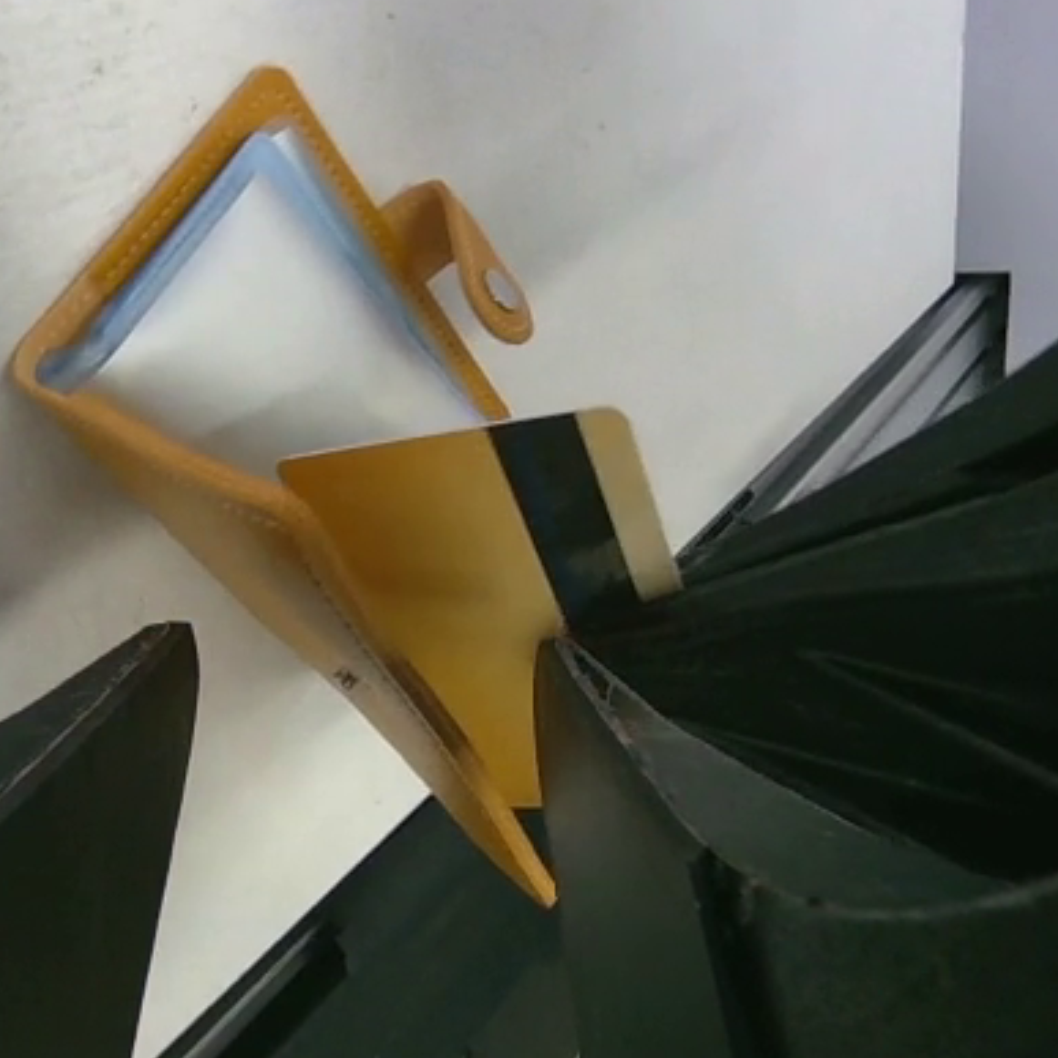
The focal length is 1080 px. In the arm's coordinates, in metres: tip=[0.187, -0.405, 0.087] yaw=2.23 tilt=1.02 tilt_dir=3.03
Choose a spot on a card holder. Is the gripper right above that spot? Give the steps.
Card holder: pixel (258, 509)
Spot straight below the gripper: (81, 569)
Error right in the picture ≈ -0.005 m, ignoring height (the point only appears right of the landing spot because of the viewpoint)
Error up in the picture ≈ 0.020 m
Picture right, in the arm's axes = (cos(yaw), sin(yaw)) = (cos(2.23), sin(2.23)) = (-0.612, 0.790)
Picture up, in the arm's axes = (-sin(yaw), cos(yaw)) = (-0.790, -0.612)
Move = error right × picture right + error up × picture up = -0.005 × (-0.612, 0.790) + 0.020 × (-0.790, -0.612) = (-0.013, -0.016) m
New position = tip + move = (0.187, -0.405) + (-0.013, -0.016) = (0.174, -0.421) m
Distance to move = √((-0.013)² + (-0.016)²) = 0.021 m
Lined up (within 0.02 m)? 0.021 ≥ 0.02, so no
